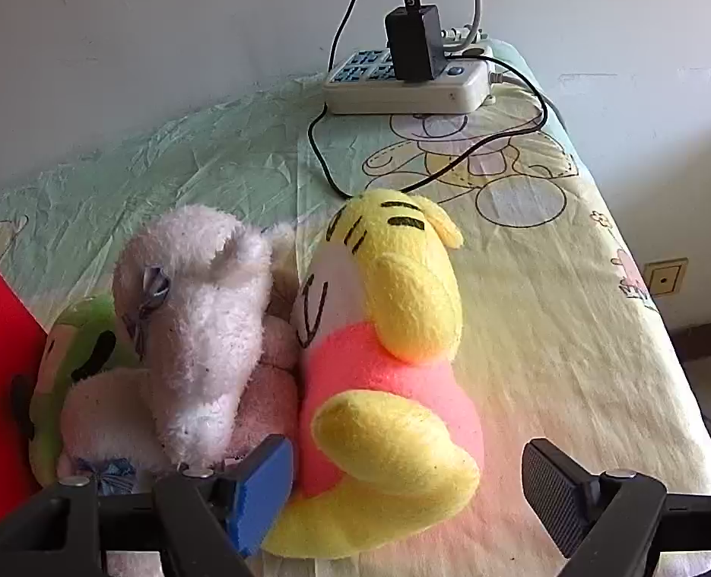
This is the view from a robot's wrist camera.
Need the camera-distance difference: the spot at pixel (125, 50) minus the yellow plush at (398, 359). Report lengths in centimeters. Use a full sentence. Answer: How much farther the spot at pixel (125, 50) is than the yellow plush at (398, 359) from the camera: 39.5 cm.
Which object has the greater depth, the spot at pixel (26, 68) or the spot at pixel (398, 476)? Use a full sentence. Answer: Ranking the spot at pixel (26, 68) and the spot at pixel (398, 476) by depth, the farther comes out as the spot at pixel (26, 68).
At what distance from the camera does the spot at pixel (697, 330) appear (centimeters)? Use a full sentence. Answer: The spot at pixel (697, 330) has a depth from the camera of 100.0 cm.
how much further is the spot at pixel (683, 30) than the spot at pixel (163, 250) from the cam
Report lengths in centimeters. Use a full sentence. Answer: Along the optical axis, the spot at pixel (683, 30) is offset behind the spot at pixel (163, 250) by 35.9 cm.
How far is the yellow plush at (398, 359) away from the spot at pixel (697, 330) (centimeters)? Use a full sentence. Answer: The spot at pixel (697, 330) lies at a distance from the yellow plush at (398, 359) of about 102.9 cm.
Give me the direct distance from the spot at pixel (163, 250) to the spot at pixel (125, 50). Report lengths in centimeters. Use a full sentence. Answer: The spot at pixel (125, 50) lies at a distance from the spot at pixel (163, 250) of about 51.8 cm.
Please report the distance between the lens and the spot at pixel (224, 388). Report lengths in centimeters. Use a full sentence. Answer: The z-distance from the camera to the spot at pixel (224, 388) is 20.1 cm.
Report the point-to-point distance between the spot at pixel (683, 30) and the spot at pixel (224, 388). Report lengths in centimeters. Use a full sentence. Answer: A straight line from the spot at pixel (683, 30) to the spot at pixel (224, 388) would be 71.7 cm long.
